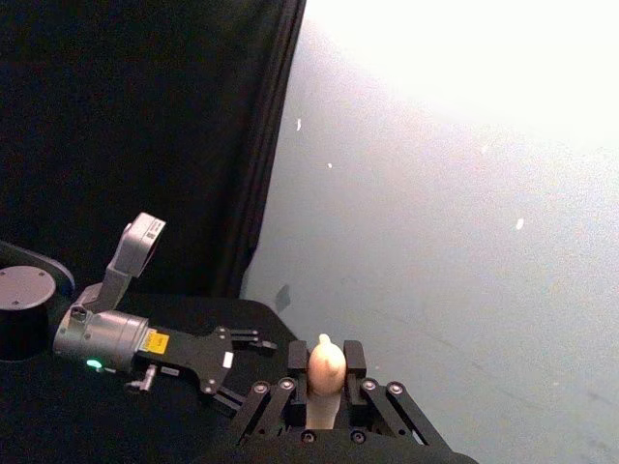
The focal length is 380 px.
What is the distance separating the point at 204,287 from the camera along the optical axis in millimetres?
1068

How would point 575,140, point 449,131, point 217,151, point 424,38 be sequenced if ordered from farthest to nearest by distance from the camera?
1. point 217,151
2. point 424,38
3. point 449,131
4. point 575,140

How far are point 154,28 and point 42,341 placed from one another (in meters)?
0.722

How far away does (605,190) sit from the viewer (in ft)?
1.237

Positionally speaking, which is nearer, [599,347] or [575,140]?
[599,347]

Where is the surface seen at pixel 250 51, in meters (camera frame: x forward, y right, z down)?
(0.958, -0.145, -0.457)

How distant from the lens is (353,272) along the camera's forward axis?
0.693 m

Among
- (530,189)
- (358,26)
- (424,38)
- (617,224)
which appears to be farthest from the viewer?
(358,26)

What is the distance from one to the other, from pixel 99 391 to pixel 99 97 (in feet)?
1.993

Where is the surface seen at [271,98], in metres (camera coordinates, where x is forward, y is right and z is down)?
(0.996, -0.095, -0.352)

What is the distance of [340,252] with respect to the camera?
0.732 meters

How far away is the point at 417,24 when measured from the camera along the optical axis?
2.071ft

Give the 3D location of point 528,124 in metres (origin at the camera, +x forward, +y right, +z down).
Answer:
(0.452, 0.264, -0.129)

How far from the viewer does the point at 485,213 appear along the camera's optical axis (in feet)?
1.596

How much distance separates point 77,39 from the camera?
75.7 cm

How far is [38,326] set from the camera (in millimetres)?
359

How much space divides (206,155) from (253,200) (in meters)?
0.169

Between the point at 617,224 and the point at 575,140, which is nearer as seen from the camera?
the point at 617,224

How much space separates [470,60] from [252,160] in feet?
1.979

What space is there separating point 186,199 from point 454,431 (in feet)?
2.539

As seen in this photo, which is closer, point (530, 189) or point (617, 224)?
point (617, 224)

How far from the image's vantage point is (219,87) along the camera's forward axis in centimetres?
94.0

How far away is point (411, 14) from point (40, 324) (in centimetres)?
69.3
